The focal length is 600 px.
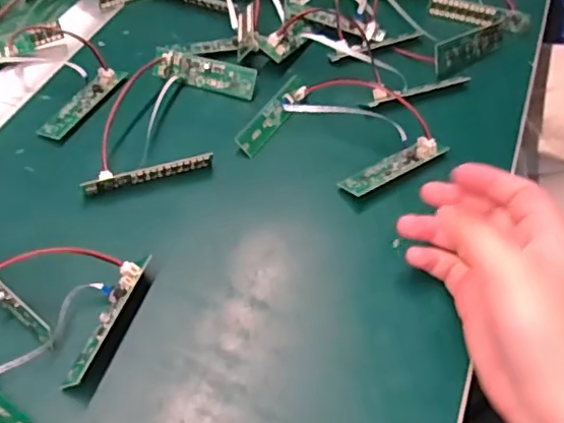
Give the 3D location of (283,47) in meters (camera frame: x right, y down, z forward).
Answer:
(0.001, -0.131, 0.475)

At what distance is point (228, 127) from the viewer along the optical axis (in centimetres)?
43.9

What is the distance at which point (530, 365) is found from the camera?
10.54 inches

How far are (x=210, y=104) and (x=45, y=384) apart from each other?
0.787ft

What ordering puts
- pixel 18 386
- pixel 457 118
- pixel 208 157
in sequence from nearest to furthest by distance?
pixel 18 386 → pixel 208 157 → pixel 457 118

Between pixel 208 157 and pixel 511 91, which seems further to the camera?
pixel 511 91

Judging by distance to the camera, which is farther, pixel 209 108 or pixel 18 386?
pixel 209 108

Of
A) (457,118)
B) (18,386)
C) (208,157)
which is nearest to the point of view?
(18,386)

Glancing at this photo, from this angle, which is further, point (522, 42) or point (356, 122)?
point (522, 42)

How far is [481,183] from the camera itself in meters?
0.34

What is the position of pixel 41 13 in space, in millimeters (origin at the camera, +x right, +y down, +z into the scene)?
(-224, -184, 544)

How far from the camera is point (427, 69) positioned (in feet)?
1.59

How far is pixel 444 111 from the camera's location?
46.1cm

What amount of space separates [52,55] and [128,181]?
18.0 cm

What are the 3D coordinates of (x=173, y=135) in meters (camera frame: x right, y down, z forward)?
(-0.080, -0.056, 0.435)

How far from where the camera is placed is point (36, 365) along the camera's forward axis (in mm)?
318

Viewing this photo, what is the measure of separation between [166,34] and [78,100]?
11.4 centimetres

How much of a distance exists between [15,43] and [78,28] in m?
0.08

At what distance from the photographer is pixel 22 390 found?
30.7cm

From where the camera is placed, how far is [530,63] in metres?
0.50

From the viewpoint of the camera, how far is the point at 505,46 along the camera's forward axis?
513 mm

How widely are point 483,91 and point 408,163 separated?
0.12 m

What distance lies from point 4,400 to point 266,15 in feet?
1.26
